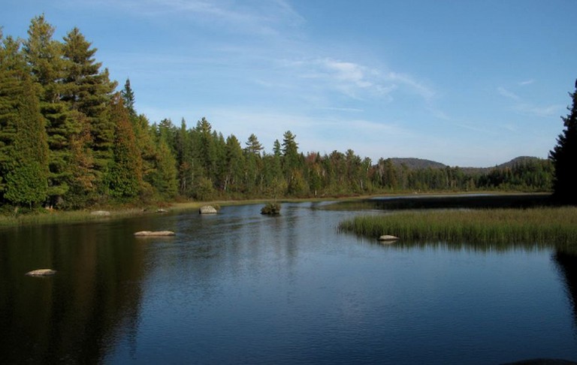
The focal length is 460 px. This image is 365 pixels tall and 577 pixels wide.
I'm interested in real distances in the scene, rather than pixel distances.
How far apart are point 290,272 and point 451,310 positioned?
8.21 metres

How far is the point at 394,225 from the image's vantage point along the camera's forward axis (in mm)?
33562

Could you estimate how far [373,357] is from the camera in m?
10.9

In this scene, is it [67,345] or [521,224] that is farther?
[521,224]

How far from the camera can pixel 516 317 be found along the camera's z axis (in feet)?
46.2

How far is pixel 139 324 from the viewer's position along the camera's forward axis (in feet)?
45.0

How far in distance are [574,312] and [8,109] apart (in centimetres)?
4965

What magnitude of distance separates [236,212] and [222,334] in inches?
2076

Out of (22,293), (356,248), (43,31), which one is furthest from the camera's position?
(43,31)

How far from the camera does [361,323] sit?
13508 mm

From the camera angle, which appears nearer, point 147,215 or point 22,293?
point 22,293

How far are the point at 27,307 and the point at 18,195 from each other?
3451 cm

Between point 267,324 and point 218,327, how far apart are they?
56.4 inches

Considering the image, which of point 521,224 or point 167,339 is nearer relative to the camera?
point 167,339

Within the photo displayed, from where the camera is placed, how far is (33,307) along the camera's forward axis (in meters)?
15.5

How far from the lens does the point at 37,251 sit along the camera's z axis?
1060 inches

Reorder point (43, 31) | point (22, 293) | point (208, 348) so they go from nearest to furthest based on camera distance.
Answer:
point (208, 348) < point (22, 293) < point (43, 31)

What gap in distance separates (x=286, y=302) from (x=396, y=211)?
37367 millimetres

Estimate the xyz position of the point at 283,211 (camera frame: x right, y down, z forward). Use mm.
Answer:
(-702, 4160, 66438)

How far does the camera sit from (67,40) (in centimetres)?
5850

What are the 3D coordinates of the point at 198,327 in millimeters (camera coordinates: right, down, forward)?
(-2609, 4202, 13422)

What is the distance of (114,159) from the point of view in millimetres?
61656

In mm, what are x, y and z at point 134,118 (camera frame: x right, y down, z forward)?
(-25758, -10717, 77062)
